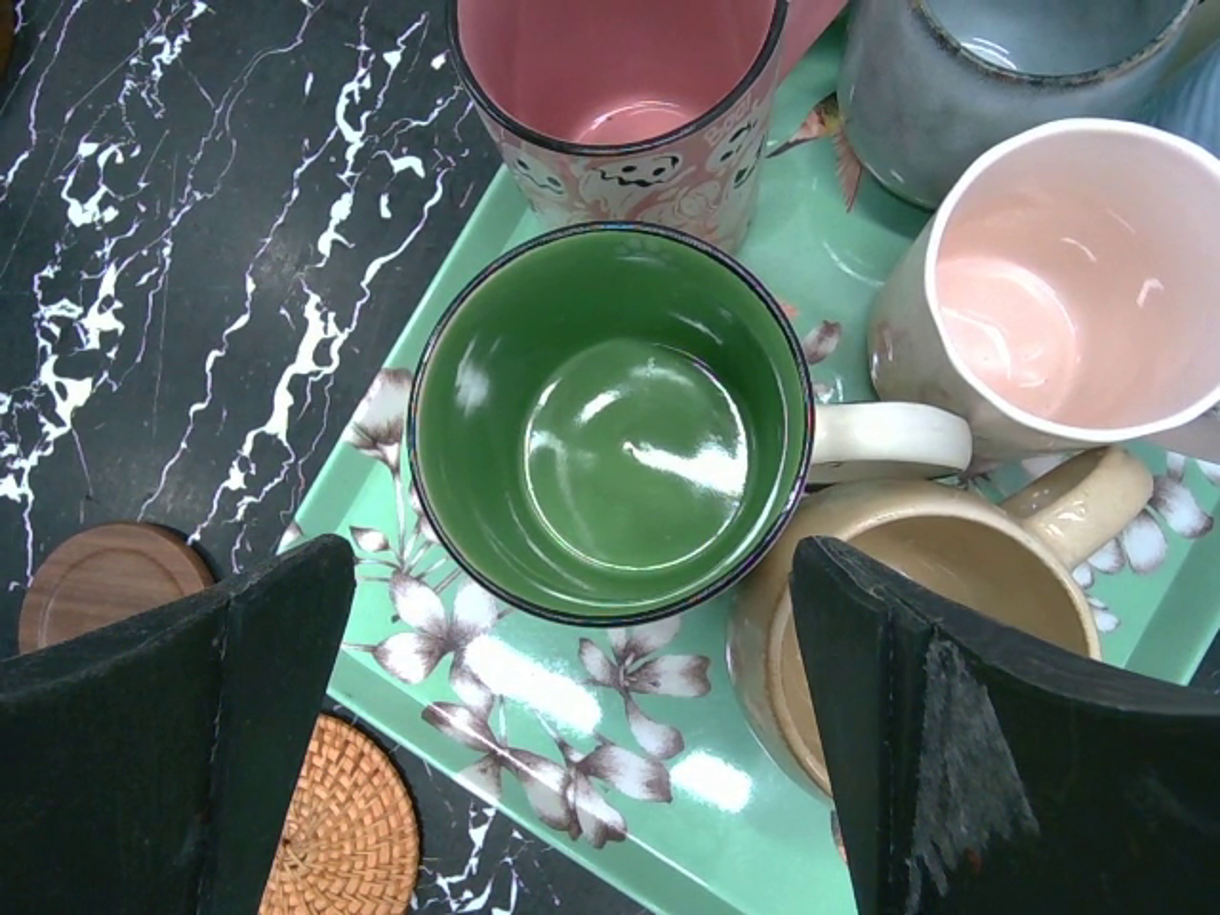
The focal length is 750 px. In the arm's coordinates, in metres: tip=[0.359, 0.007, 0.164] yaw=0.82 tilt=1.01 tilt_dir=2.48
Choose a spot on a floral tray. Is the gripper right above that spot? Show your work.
Floral tray: at (612, 742)
Where the gripper would land: (626, 554)
Error right in the image ≈ -0.007 m
Error up in the image ≈ -0.071 m
Image right, in the arm's axes = (cos(yaw), sin(yaw)) = (cos(0.82), sin(0.82)) = (0.682, 0.731)
Image up, in the arm's axes = (-sin(yaw), cos(yaw)) = (-0.731, 0.682)
Move = error right * image right + error up * image up = -0.007 * (0.682, 0.731) + (-0.071) * (-0.731, 0.682) = (0.047, -0.054) m
Target = tip + move = (0.359, 0.007) + (0.047, -0.054) = (0.406, -0.047) m
Distance to move = sqrt(0.047^2 + (-0.054)^2) = 0.072 m
Lined up (within 0.02 m)? 0.072 >= 0.02, so no
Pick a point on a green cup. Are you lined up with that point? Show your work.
Green cup: at (620, 437)
Where the gripper would land: (626, 554)
Error right in the image ≈ -0.003 m
Error up in the image ≈ 0.044 m
Image right, in the arm's axes = (cos(yaw), sin(yaw)) = (cos(0.82), sin(0.82)) = (0.682, 0.731)
Image up, in the arm's axes = (-sin(yaw), cos(yaw)) = (-0.731, 0.682)
Move = error right * image right + error up * image up = -0.003 * (0.682, 0.731) + 0.044 * (-0.731, 0.682) = (-0.034, 0.028) m
Target = tip + move = (0.359, 0.007) + (-0.034, 0.028) = (0.325, 0.035) m
Distance to move = sqrt((-0.034)^2 + 0.028^2) = 0.044 m
Lined up (within 0.02 m)? 0.044 >= 0.02, so no
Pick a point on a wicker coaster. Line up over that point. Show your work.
Wicker coaster: at (349, 847)
Where the gripper would land: (626, 554)
Error right in the image ≈ -0.111 m
Error up in the image ≈ -0.114 m
Image right, in the arm's axes = (cos(yaw), sin(yaw)) = (cos(0.82), sin(0.82)) = (0.682, 0.731)
Image up, in the arm's axes = (-sin(yaw), cos(yaw)) = (-0.731, 0.682)
Move = error right * image right + error up * image up = -0.111 * (0.682, 0.731) + (-0.114) * (-0.731, 0.682) = (0.008, -0.159) m
Target = tip + move = (0.359, 0.007) + (0.008, -0.159) = (0.367, -0.152) m
Distance to move = sqrt(0.008^2 + (-0.159)^2) = 0.159 m
Already lined up (within 0.02 m)? 0.159 >= 0.02, so no
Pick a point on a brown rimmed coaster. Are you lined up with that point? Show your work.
Brown rimmed coaster: at (121, 570)
Where the gripper would land: (626, 554)
Error right in the image ≈ -0.215 m
Error up in the image ≈ -0.007 m
Image right, in the arm's axes = (cos(yaw), sin(yaw)) = (cos(0.82), sin(0.82)) = (0.682, 0.731)
Image up, in the arm's axes = (-sin(yaw), cos(yaw)) = (-0.731, 0.682)
Move = error right * image right + error up * image up = -0.215 * (0.682, 0.731) + (-0.007) * (-0.731, 0.682) = (-0.142, -0.162) m
Target = tip + move = (0.359, 0.007) + (-0.142, -0.162) = (0.217, -0.155) m
Distance to move = sqrt((-0.142)^2 + (-0.162)^2) = 0.215 m
Lined up (within 0.02 m)? 0.215 >= 0.02, so no
